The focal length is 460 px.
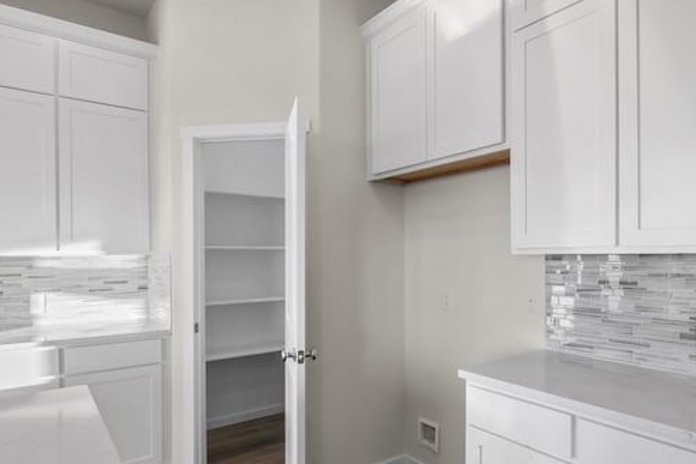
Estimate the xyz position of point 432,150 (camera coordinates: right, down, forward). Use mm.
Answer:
(410, -393, 2268)

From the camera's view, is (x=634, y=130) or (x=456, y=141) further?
(x=456, y=141)

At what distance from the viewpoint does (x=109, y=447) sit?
3.21 ft

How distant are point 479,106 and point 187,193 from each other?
166 cm

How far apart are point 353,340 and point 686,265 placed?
159 cm

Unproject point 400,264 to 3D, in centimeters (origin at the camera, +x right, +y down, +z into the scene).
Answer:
(32, 20, 282)

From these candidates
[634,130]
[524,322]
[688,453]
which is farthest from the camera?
[524,322]

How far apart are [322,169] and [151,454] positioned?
6.18 ft

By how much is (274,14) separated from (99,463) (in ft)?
8.11

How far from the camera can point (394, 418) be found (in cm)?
276

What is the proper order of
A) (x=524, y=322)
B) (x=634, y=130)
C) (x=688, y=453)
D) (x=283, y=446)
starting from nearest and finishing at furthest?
1. (x=688, y=453)
2. (x=634, y=130)
3. (x=524, y=322)
4. (x=283, y=446)

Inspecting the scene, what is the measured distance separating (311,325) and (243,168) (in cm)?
160

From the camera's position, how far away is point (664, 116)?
1486 millimetres

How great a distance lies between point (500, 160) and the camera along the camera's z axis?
2204 millimetres

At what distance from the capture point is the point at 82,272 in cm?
286

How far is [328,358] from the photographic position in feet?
8.25

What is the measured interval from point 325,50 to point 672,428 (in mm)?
2303

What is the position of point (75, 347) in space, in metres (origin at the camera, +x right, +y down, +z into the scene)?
(-1.42, 0.60, 2.32)

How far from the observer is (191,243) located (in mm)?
2634

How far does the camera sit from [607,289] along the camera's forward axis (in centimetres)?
189

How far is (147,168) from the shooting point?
2854mm

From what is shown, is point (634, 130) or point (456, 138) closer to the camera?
point (634, 130)

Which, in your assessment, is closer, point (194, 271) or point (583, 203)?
point (583, 203)
